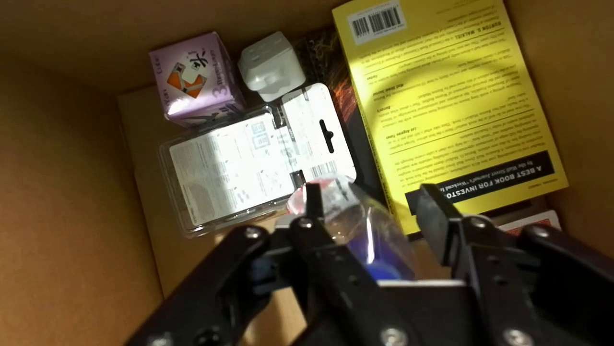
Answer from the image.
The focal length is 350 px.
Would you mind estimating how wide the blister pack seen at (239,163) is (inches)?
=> Approximately 3.6 inches.
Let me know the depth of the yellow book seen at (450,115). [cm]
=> Approximately 29.8 centimeters.
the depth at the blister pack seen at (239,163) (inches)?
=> Approximately 13.1 inches.
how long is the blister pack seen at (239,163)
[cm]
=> Approximately 17.6 centimeters.
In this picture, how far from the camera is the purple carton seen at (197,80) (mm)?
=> Approximately 297 millimeters.
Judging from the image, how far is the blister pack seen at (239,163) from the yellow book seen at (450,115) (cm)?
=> Approximately 19.3 centimeters.
